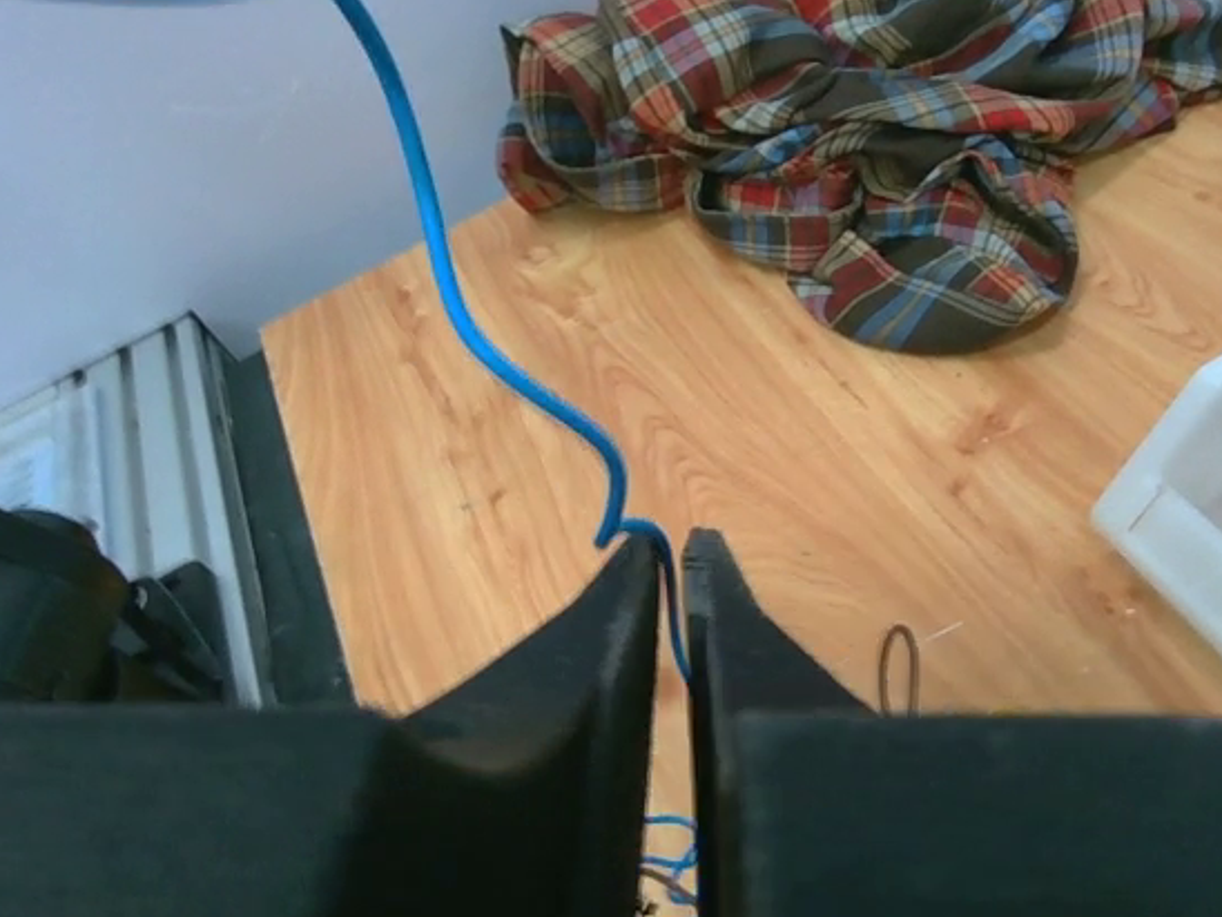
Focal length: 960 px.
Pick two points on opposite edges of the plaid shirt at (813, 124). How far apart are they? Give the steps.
True span ≈ 34.7 cm
Endpoints: (507, 124), (1169, 124)
Span in the image = 1169 - 507 = 662 px
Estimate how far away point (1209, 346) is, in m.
0.406
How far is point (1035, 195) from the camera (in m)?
0.439
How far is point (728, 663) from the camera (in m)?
0.090
